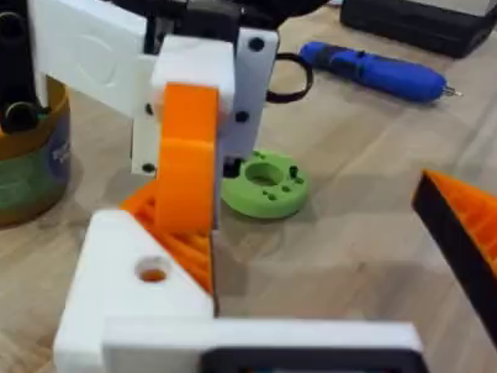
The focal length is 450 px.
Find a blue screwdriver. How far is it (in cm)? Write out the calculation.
Pixel: (403, 79)
Endpoints: (300, 50), (459, 95)
Size in pixels = sqrt((459 - 300)^2 + (95 - 50)^2) = 165 px
Physical size: about 23.2 cm
Distance = focal length * physical size / size in pixels = 450 * 23.2 / 165 = 63.3 cm
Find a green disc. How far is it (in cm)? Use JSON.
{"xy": [264, 193], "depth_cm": 41.6}
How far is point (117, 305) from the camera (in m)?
0.118
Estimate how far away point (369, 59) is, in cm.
62.4
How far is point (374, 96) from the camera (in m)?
0.619
